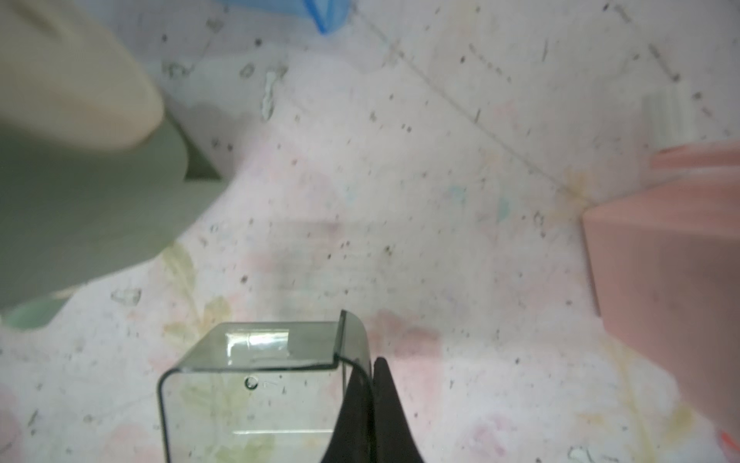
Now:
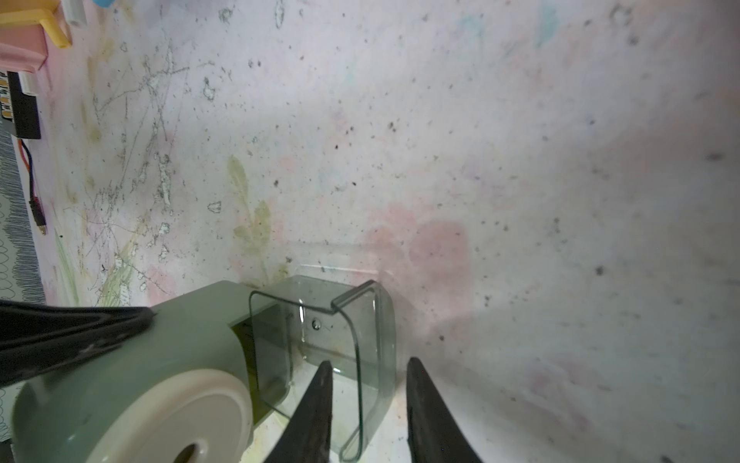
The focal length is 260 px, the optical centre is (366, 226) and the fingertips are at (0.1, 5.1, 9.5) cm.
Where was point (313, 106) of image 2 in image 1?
[305, 213]
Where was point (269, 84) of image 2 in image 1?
[245, 174]
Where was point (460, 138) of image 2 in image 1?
[443, 270]
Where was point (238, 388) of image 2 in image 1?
out of view
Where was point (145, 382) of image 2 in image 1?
out of view
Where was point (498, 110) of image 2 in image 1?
[470, 256]
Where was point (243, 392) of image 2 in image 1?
out of view
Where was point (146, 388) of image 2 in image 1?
out of view
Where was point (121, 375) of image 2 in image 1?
out of view
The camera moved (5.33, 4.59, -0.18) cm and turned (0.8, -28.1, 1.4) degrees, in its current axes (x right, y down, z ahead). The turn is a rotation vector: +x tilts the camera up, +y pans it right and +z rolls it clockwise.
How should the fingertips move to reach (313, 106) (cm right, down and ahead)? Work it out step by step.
In image 1: (305, 213)
Lens distortion: small
Corrected for the turn = (305, 213) rotated by (-0.8, 28.1, -1.4) degrees = (435, 217)
Disparity in x = 435 − 313 = 122 px
Pixels from centre = 435 − 366 = 69 px
Depth = (focal length × move right − pixels from centre × move ahead) ÷ disparity = (260 × 5.33 − 69 × (-0.18)) ÷ 122 = (1385.8 − (-12.42)) ÷ 122 = 1398.22 ÷ 122 = 11.5 cm
Right of the camera ≈ -2.3 cm
Down from the camera ≈ -5.0 cm
From the fingertips = (right, down, depth) − fingertips = (-2.3, -5.0, 11.5) − (0.1, 5.1, 9.5) = (-2.4, -10.1, 2.0) cm
Between the fingers? no
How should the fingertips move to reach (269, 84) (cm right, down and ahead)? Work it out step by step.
In image 1: (245, 174)
Lens distortion: small
Corrected for the turn = (245, 174) rotated by (-0.8, 28.1, -1.4) degrees = (379, 184)
Disparity in x = 379 − 269 = 110 px
Pixels from centre = 379 − 366 = 13 px
Depth = (focal length × move right − pixels from centre × move ahead) ÷ disparity = (260 × 5.33 − 13 × (-0.18)) ÷ 110 = (1385.8 − (-2.34)) ÷ 110 = 1388.14 ÷ 110 = 12.6 cm
Right of the camera ≈ -4.7 cm
Down from the camera ≈ -6.4 cm
From the fingertips = (right, down, depth) − fingertips = (-4.7, -6.4, 12.6) − (0.1, 5.1, 9.5) = (-4.8, -11.5, 3.1) cm
Between the fingers? no
